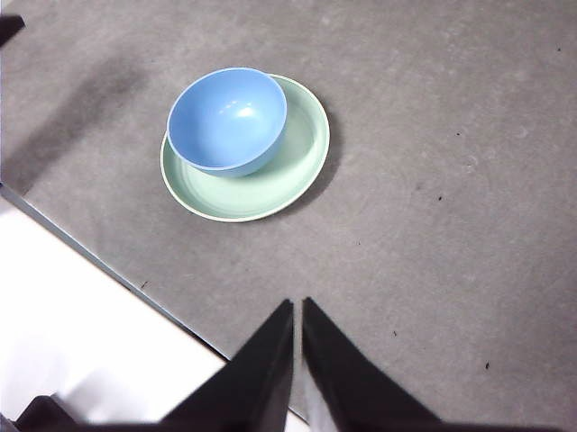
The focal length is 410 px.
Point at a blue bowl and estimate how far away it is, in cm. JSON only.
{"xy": [225, 126], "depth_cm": 49.4}
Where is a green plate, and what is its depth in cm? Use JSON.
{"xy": [257, 195], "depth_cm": 46.1}
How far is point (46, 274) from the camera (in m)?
0.471
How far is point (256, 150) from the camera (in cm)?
47.7
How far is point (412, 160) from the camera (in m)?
0.450
